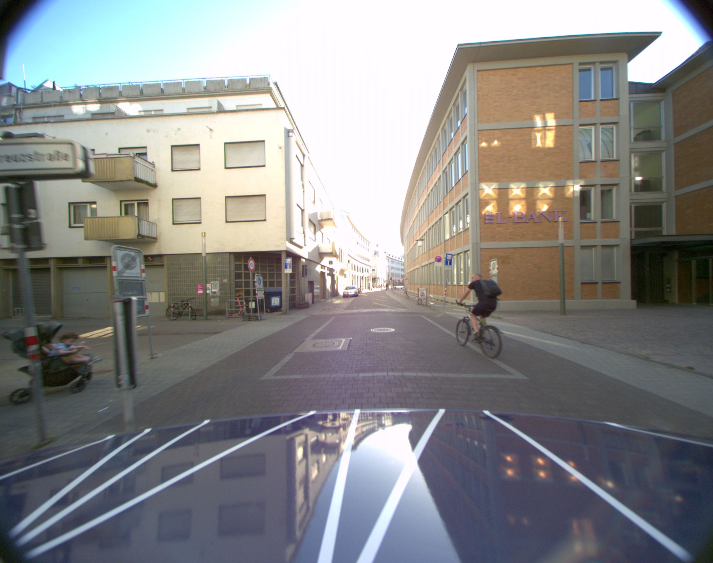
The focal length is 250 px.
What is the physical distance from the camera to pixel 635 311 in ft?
42.2

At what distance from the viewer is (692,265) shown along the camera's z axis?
14.5 m

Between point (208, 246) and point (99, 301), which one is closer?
point (208, 246)

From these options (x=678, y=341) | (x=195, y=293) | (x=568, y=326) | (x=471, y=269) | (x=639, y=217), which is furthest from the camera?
(x=639, y=217)

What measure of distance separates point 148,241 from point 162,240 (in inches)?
24.0

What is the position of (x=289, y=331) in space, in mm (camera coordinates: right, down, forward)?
(-2653, 1821, 9746)

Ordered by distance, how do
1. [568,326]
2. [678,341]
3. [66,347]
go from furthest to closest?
[568,326]
[678,341]
[66,347]

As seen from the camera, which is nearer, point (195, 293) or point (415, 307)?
point (195, 293)

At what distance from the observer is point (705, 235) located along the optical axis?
45.8ft

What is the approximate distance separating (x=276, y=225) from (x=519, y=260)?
13.4 meters

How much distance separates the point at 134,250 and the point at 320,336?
14.0 metres

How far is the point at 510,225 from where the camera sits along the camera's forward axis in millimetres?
13448

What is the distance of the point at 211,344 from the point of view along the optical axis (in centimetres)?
774

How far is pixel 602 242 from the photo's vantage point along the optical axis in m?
13.2

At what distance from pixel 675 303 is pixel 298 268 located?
23837 millimetres

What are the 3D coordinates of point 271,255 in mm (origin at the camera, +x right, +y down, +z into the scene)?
(-5542, -1857, 16041)

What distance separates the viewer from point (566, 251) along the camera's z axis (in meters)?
13.3

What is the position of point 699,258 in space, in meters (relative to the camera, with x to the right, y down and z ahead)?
(21.12, -1.60, 15.47)

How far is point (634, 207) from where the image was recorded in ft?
52.0

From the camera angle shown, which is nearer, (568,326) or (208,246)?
(568,326)

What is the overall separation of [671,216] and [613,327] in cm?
1336

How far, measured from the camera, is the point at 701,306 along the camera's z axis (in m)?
14.2

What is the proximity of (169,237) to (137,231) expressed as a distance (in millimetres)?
1425
